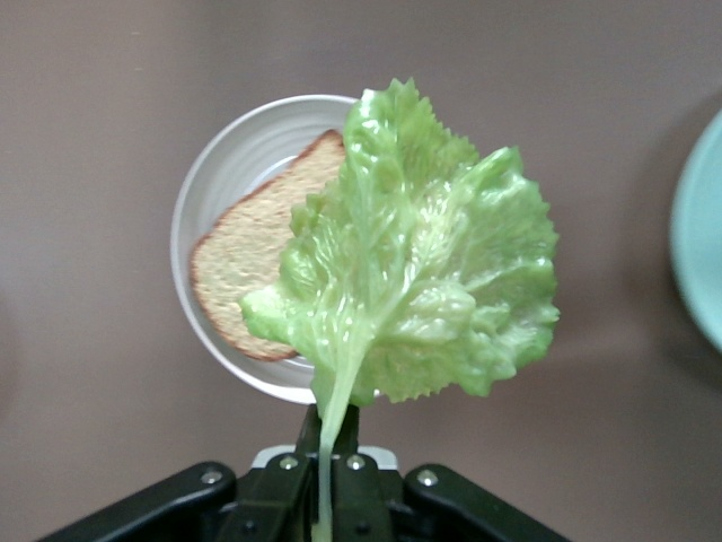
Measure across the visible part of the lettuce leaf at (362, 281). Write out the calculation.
Physical size ≈ 10.4 cm
Endpoints: (270, 338), (528, 180)
Size in pixels = √((528 − 270)² + (338 − 180)²) = 303 px
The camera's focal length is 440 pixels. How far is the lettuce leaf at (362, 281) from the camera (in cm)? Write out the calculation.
Distance from the camera = focal length × physical size ÷ size in pixels = 440 × 10.4 ÷ 303 = 15.1 cm
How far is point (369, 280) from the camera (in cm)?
13.9
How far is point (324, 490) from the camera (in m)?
0.126
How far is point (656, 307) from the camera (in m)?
0.266
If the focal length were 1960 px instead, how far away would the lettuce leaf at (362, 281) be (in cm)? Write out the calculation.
Distance from the camera = focal length × physical size ÷ size in pixels = 1960 × 10.4 ÷ 303 = 67.3 cm
